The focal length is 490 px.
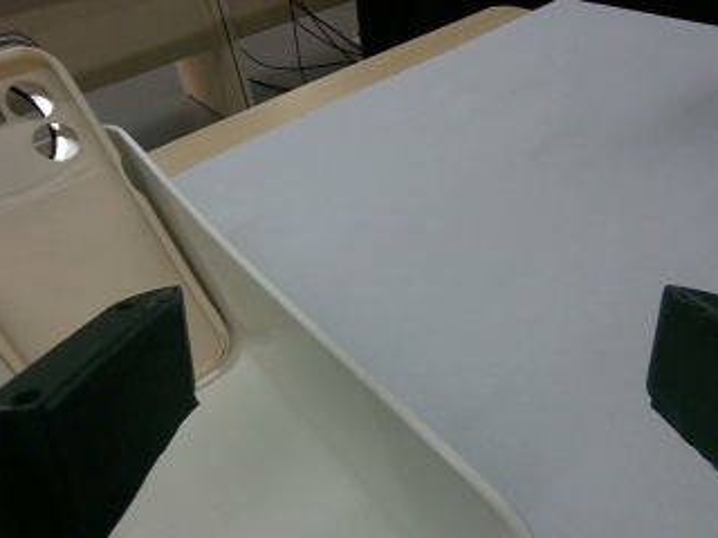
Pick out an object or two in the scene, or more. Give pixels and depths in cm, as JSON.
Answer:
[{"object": "phone case", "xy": [30, 236], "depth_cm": 22.3}]

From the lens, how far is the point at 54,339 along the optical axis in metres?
0.222

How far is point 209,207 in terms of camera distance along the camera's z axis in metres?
0.356

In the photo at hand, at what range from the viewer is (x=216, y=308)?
0.819 ft

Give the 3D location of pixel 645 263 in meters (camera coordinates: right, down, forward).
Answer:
(0.163, -0.003, 0.269)

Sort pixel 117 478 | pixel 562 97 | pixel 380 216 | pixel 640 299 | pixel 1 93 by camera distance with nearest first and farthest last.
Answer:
pixel 117 478, pixel 1 93, pixel 640 299, pixel 380 216, pixel 562 97

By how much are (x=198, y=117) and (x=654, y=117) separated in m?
1.914

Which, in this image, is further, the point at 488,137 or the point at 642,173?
the point at 488,137

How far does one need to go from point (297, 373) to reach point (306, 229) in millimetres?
155

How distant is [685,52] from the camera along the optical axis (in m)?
0.449

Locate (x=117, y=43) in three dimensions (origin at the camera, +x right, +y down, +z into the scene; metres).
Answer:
(-0.707, -0.663, 1.455)

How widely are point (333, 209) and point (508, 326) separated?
0.486 feet

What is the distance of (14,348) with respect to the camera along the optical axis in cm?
21.5

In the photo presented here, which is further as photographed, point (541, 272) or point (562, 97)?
point (562, 97)

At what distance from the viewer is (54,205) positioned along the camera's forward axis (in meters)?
0.228

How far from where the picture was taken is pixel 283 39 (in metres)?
2.328

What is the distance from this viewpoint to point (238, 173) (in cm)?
38.6

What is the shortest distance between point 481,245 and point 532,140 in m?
0.133
